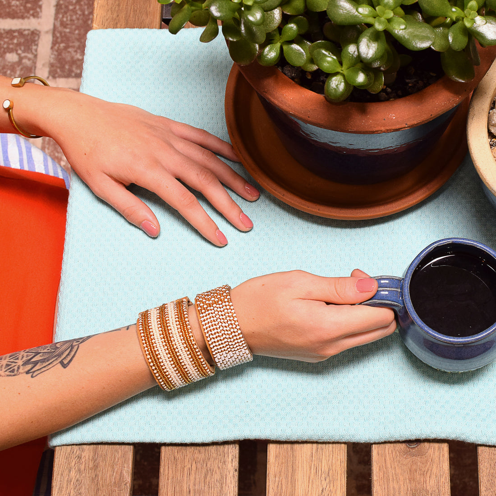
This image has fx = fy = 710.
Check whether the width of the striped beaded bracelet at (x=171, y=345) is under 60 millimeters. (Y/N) Y
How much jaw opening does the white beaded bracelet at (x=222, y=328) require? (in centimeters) 3 centimeters
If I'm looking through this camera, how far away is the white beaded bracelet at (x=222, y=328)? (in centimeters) 52 centimeters
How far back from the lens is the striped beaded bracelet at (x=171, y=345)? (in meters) 0.53 meters
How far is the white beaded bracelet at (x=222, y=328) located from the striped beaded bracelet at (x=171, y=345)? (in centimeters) 4 centimeters
